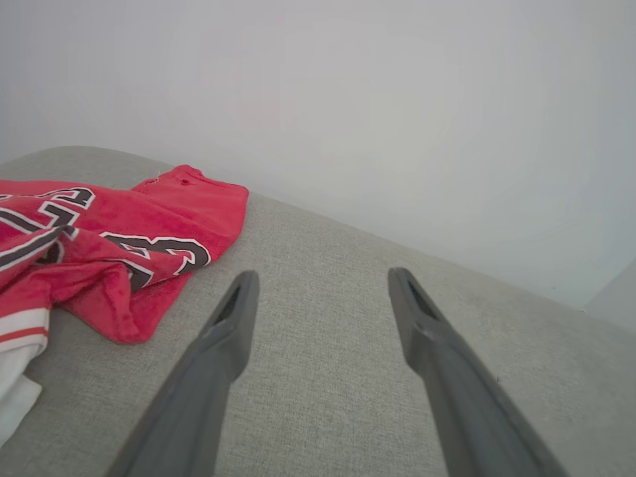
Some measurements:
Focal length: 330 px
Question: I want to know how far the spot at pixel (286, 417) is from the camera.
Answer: about 21.3 centimetres

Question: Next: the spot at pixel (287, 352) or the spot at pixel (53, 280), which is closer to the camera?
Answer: the spot at pixel (53, 280)

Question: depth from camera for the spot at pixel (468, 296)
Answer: about 39.7 centimetres

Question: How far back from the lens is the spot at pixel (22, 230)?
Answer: about 18.2 centimetres

